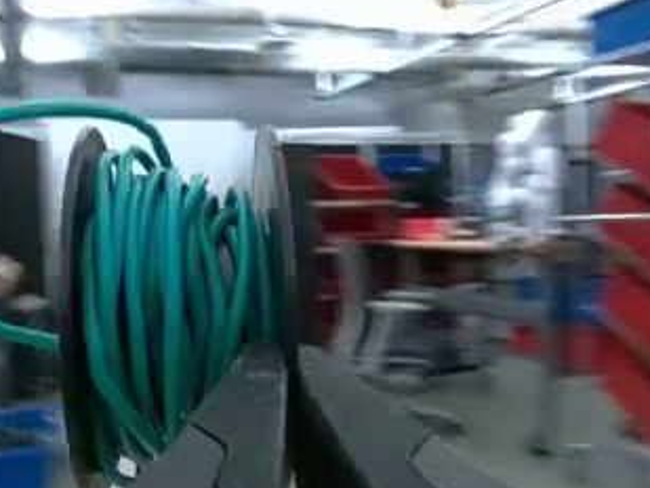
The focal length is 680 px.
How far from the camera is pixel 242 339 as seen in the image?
114 mm

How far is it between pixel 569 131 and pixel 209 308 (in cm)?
335.3

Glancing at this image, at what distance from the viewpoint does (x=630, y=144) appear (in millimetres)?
2819

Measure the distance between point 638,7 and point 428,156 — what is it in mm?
2078

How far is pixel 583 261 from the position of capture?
3195mm

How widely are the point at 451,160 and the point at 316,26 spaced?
4.602 feet

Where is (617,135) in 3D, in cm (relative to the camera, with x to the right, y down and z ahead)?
(113.1, -42.6, 287.9)

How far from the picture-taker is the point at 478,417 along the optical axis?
12.351ft

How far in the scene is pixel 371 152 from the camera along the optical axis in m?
5.052

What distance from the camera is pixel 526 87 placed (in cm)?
587.2

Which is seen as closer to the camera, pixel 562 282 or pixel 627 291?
pixel 627 291

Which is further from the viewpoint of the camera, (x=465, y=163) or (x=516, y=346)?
(x=465, y=163)

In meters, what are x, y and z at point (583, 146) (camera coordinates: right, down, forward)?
(1.106, -0.425, 3.166)

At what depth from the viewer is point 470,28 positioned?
5.196 m

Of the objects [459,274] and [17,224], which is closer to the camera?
[17,224]

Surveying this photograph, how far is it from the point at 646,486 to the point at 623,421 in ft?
0.856

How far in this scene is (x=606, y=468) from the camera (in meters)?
3.114
